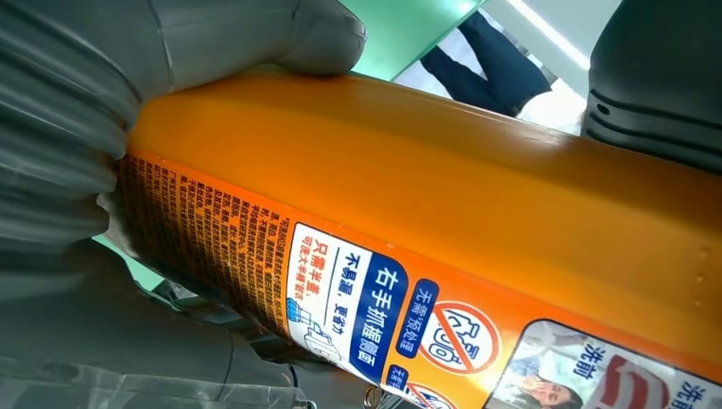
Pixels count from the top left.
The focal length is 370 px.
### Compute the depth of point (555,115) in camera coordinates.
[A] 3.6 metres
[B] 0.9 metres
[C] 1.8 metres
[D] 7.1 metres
C

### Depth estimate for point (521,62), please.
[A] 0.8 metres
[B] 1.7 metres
B

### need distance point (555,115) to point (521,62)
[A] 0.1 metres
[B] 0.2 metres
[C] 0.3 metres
C

